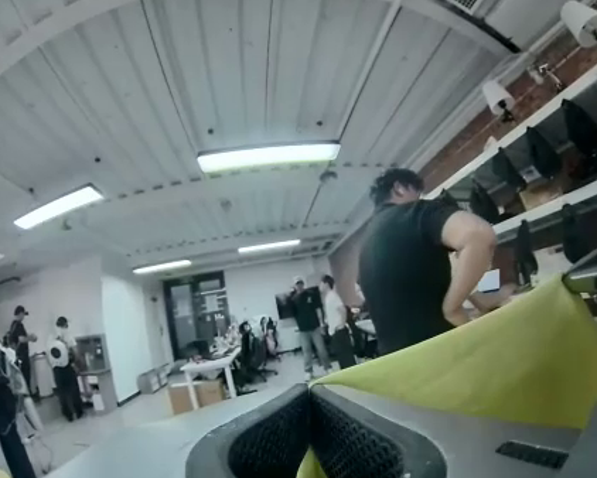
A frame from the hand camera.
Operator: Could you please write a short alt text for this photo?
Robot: A tilted wide-angle view of a busy indoor workspace, with a gripper in the foreground and several people standing around.
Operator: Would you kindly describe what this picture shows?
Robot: The picture shows a room with a ribbed ceiling and bright lights, where a dark-haired person in a black T-shirt stands near shelves on the right, other people stand further back, and a dark gripper holds a piece of cloth at the bottom.
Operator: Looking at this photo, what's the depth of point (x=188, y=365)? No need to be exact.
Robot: Approximately 2.1 m
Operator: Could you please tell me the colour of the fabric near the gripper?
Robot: The fabric is yellow-green.
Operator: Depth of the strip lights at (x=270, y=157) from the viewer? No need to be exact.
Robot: Approximately 1.8 m
